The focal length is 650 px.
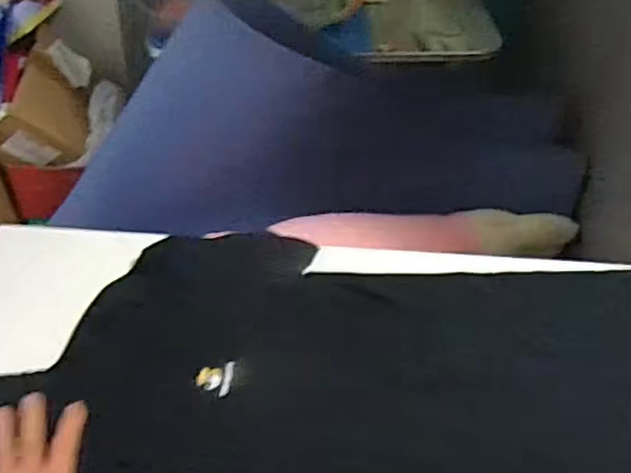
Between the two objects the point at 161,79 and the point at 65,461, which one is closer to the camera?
the point at 65,461

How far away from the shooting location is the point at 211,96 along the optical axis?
0.967 metres

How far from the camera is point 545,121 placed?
1.169 m

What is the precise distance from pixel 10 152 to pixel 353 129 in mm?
682

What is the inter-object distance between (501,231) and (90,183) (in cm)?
67.4

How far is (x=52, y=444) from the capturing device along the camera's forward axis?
55.7 centimetres

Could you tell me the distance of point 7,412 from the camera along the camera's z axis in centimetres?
57.6

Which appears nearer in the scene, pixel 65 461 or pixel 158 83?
pixel 65 461

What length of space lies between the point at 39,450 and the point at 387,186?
78.1 centimetres

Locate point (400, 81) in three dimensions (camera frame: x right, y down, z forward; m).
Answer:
(0.132, -0.257, 1.074)

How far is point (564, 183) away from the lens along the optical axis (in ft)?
3.836

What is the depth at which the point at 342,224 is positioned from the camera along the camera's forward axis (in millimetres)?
1055

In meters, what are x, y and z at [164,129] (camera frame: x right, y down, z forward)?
(-0.236, -0.165, 0.970)

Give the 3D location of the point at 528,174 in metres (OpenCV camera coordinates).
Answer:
(0.370, -0.113, 1.191)

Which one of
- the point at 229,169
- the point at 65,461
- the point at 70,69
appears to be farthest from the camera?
the point at 70,69

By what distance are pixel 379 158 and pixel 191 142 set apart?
341 millimetres

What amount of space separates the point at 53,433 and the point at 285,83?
63.7 cm

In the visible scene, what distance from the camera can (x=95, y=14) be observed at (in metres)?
1.306

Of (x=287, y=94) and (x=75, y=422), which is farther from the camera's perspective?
(x=287, y=94)

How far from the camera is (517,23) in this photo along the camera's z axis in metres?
1.330

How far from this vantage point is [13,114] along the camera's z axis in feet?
3.894

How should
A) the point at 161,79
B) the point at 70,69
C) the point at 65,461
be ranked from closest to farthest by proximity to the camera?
the point at 65,461, the point at 161,79, the point at 70,69

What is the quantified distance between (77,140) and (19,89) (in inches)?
6.02
